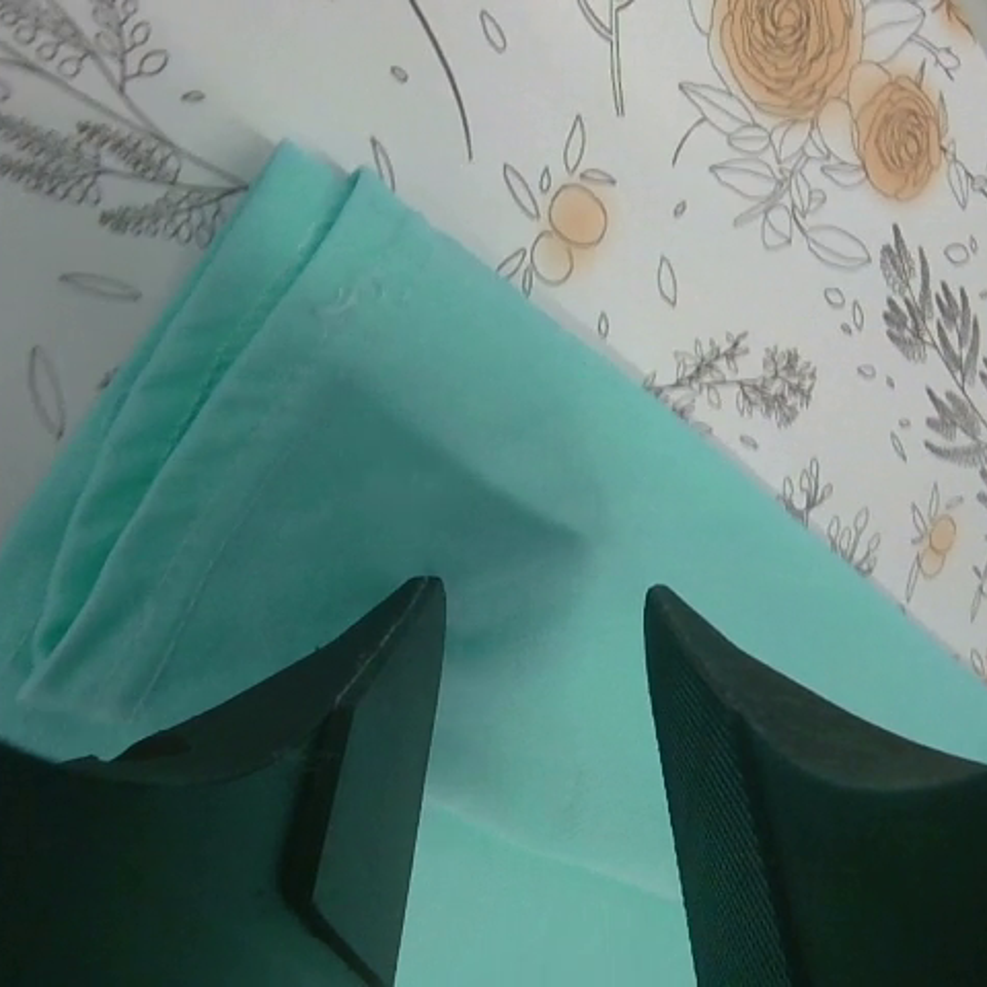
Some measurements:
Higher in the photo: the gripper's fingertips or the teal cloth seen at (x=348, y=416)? the teal cloth seen at (x=348, y=416)
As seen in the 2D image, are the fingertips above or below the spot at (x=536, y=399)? below
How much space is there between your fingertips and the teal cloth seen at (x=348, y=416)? 4.8 cm
